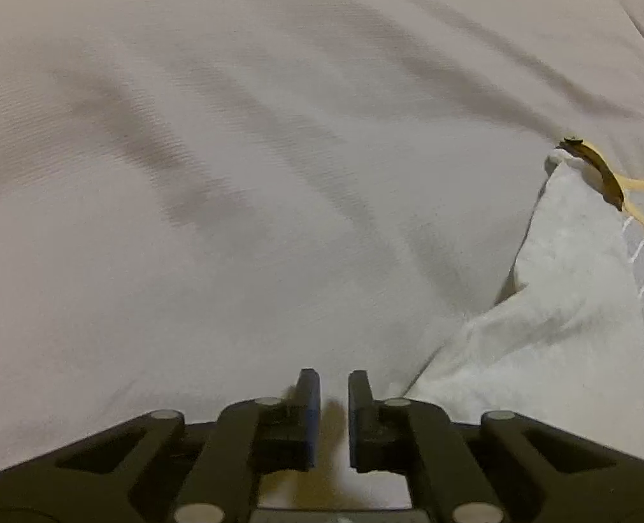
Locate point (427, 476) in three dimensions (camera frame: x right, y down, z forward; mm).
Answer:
(17, 36, 72)

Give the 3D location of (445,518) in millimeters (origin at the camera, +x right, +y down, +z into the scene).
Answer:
(17, 36, 59)

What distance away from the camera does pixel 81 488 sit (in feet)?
0.208

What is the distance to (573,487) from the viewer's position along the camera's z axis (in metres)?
0.060

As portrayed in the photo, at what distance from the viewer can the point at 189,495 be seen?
67mm

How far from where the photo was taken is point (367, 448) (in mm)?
98

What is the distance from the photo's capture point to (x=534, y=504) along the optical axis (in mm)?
63

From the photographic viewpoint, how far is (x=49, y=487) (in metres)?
0.062

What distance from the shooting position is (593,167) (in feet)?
0.963

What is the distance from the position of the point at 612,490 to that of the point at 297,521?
0.049m

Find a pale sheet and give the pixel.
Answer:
(158, 114)

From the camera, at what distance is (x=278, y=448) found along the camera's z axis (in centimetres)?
9.7
